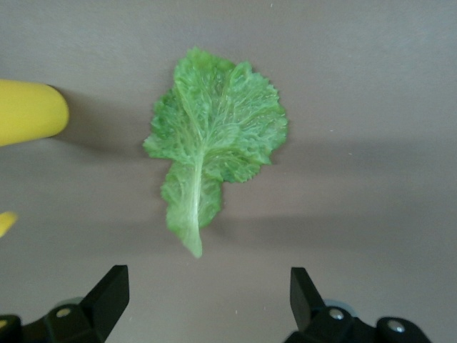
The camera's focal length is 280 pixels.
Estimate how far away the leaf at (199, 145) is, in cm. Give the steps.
Physical span: about 13.6 cm
Endpoints: (162, 195), (254, 72)
Span in pixels = sqrt((254 - 162)^2 + (195 - 72)^2) = 154 px
Distance from the camera = focal length * physical span / span in pixels = 280 * 13.6 / 154 = 24.7 cm
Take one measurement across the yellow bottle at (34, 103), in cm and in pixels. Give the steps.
Physical span: about 4.6 cm
Endpoints: (34, 83), (34, 139)
Span in pixels = 139 - 83 = 56 px
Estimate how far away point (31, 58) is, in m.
0.241
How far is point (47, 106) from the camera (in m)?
0.219
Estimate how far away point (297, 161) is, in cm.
26.3
